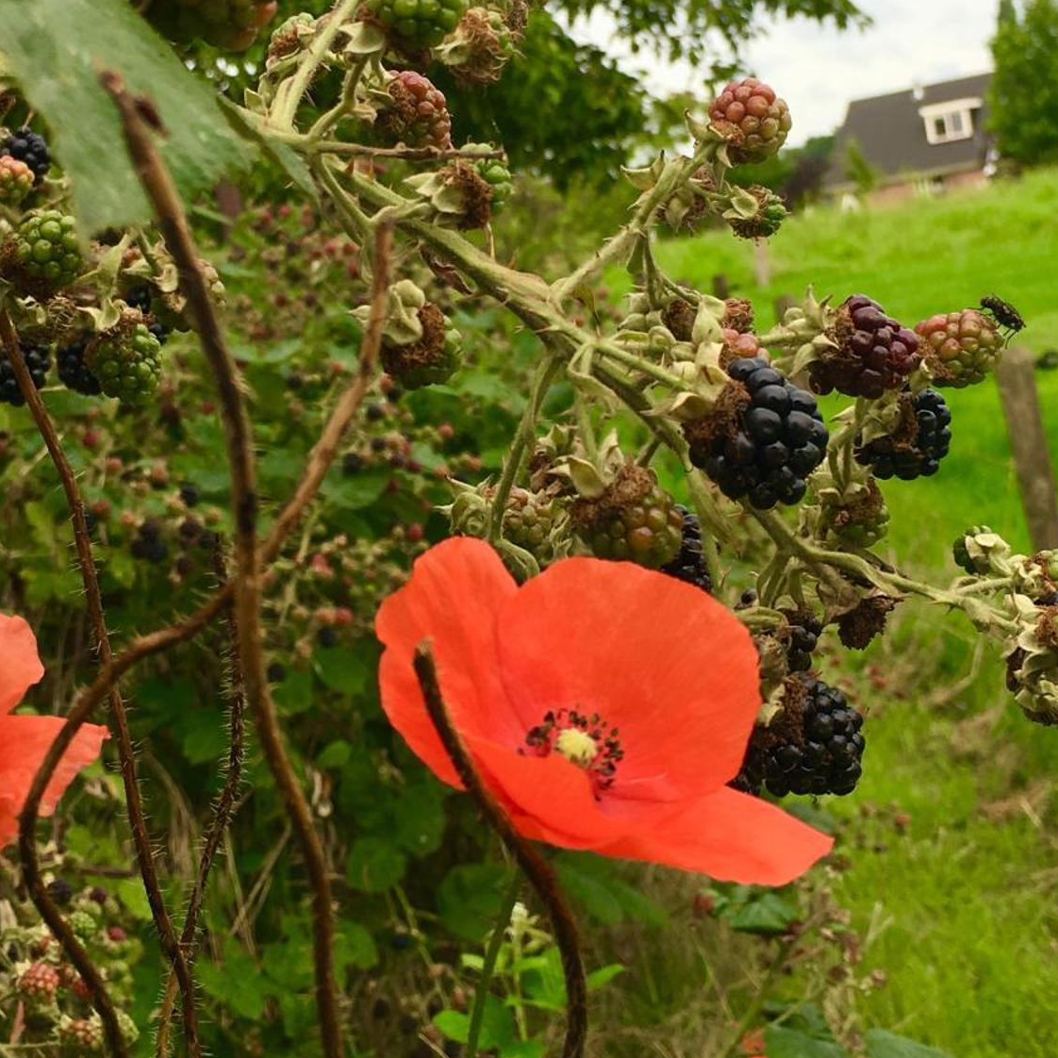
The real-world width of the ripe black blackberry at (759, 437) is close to 2 cm.
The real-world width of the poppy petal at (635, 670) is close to 4 cm.
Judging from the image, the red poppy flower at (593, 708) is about 7 cm long.
